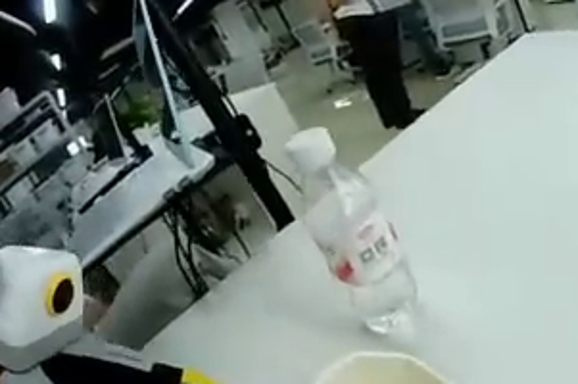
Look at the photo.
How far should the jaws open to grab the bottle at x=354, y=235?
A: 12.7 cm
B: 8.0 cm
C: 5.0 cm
C
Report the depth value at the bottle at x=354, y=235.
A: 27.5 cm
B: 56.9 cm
A
